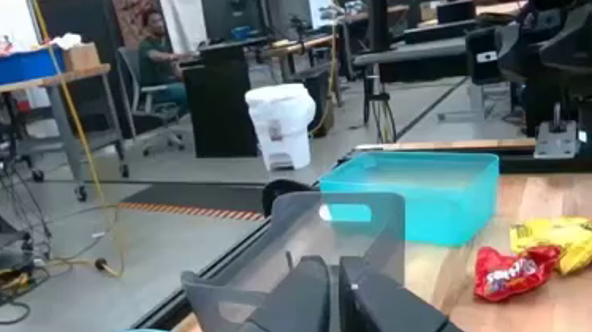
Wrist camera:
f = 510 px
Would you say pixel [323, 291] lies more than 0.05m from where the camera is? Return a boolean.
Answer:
True
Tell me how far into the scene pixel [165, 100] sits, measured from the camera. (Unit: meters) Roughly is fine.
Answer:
5.05m.
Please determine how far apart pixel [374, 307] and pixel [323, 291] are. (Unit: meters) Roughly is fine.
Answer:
0.01m.
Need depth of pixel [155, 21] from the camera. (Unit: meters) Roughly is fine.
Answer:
5.04m.
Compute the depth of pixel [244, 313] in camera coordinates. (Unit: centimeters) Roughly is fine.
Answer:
37cm.
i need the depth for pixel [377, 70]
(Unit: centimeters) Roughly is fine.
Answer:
117cm.
